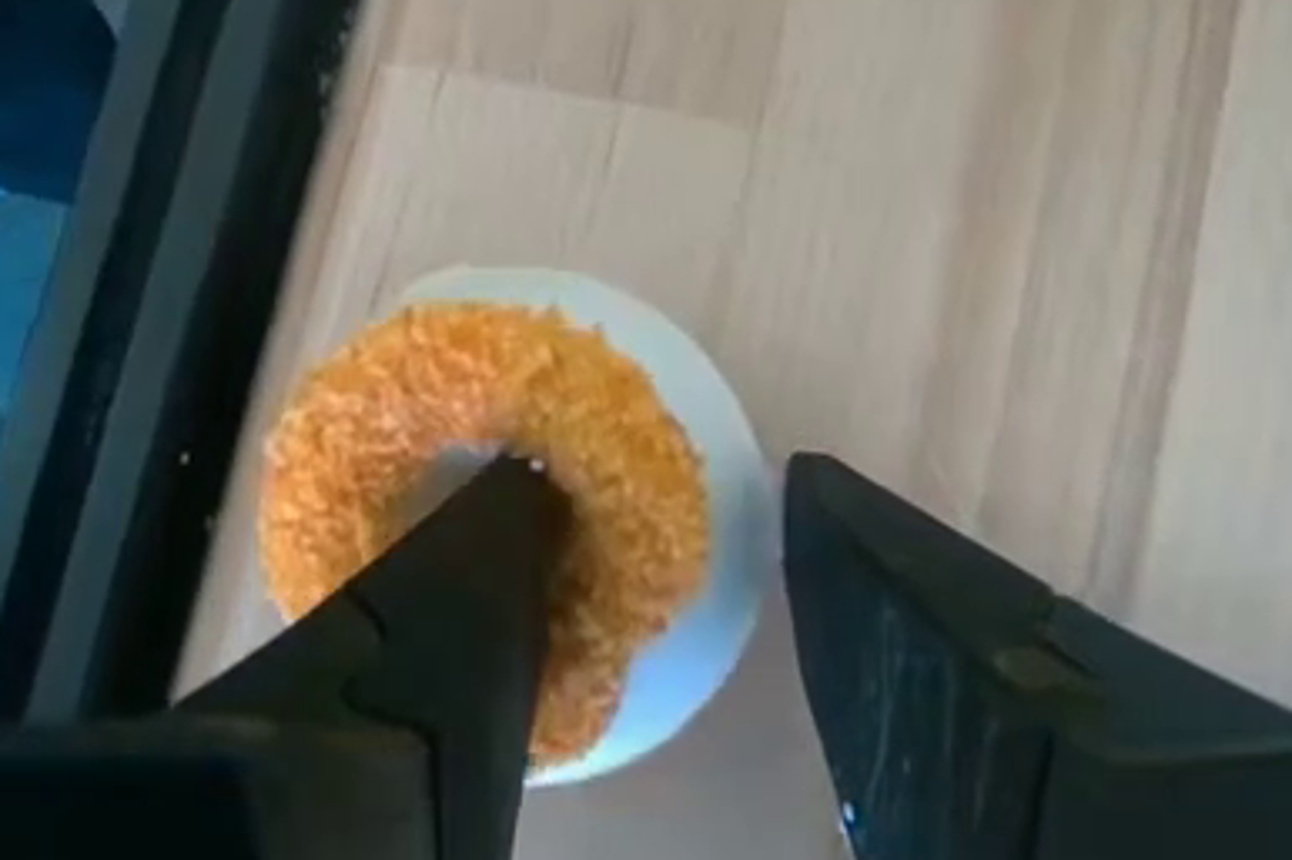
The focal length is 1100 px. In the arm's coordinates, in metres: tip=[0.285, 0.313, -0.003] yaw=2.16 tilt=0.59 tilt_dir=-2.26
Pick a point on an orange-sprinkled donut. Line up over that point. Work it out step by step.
Orange-sprinkled donut: pixel (627, 480)
Spot straight below the gripper: (680, 519)
Gap right in the picture: about -0.004 m
Gap up in the picture: about 0.004 m
Picture right, in the arm's axes = (cos(yaw), sin(yaw)) = (cos(2.16), sin(2.16)) = (-0.556, 0.831)
Picture up, in the arm's axes = (-sin(yaw), cos(yaw)) = (-0.831, -0.556)
Move = gap right * picture right + gap up * picture up = -0.004 * (-0.556, 0.831) + 0.004 * (-0.831, -0.556) = (-0.001, -0.006) m
Target = tip + move = (0.285, 0.313) + (-0.001, -0.006) = (0.284, 0.307) m
Length of the move = sqrt((-0.001)^2 + (-0.006)^2) = 0.006 m
Lined up already (within 0.02 m)? 0.006 < 0.02, so yes
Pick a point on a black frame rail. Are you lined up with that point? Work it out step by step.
Black frame rail: pixel (192, 239)
Spot straight below the gripper: (680, 519)
Gap right in the picture: about -0.057 m
Gap up in the picture: about 0.033 m
Picture right, in the arm's axes = (cos(yaw), sin(yaw)) = (cos(2.16), sin(2.16)) = (-0.556, 0.831)
Picture up, in the arm's axes = (-sin(yaw), cos(yaw)) = (-0.831, -0.556)
Move = gap right * picture right + gap up * picture up = -0.057 * (-0.556, 0.831) + 0.033 * (-0.831, -0.556) = (0.004, -0.066) m
Target = tip + move = (0.285, 0.313) + (0.004, -0.066) = (0.289, 0.247) m
Length of the move = sqrt(0.004^2 + (-0.066)^2) = 0.066 m
Lined up (within 0.02 m)? 0.066 >= 0.02, so no
